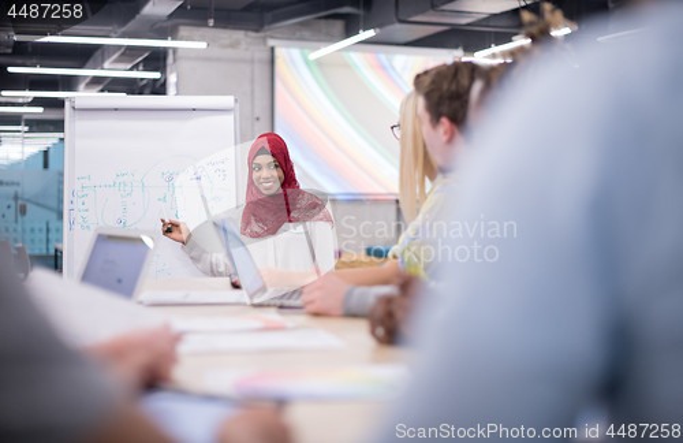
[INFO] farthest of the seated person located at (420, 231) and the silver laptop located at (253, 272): the silver laptop
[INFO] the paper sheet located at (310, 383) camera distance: 1.56 m
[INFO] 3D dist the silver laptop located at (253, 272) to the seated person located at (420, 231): 0.54 m
